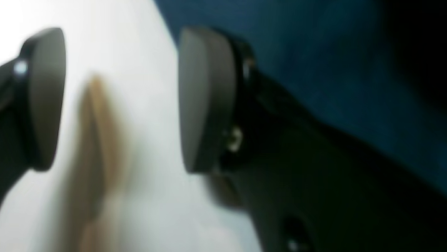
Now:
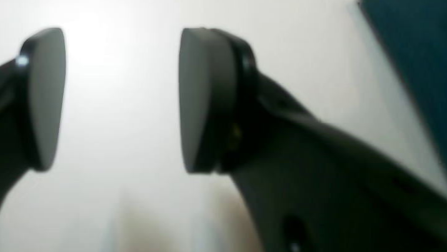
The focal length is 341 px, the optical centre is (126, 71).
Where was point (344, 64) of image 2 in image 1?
[86, 2]
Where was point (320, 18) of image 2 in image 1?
out of view
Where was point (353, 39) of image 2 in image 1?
out of view
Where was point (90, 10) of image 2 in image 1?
out of view
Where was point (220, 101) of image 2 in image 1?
on the gripper
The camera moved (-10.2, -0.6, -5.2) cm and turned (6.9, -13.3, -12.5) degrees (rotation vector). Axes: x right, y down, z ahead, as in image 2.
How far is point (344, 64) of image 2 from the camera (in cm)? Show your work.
Same point in image 1: (86, 2)
Lens distortion: small
Corrected for the turn = (86, 2) rotated by (-6.9, 13.3, 12.5) degrees = (176, 45)
Disparity in x = 176 − 344 = -168 px
Pixels from centre = 176 − 126 = 50 px
Depth = (focal length × move right − pixels from centre × move ahead) ÷ disparity = (341 × (-10.2) − 50 × (-5.2)) ÷ (-168) = (-3478.2 − (-260)) ÷ (-168) = -3218.2 ÷ (-168) = 19.2 cm
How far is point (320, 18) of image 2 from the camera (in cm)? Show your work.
Same point in image 1: out of view, so can't triangulate
Estimated depth ≈ 20.1 cm
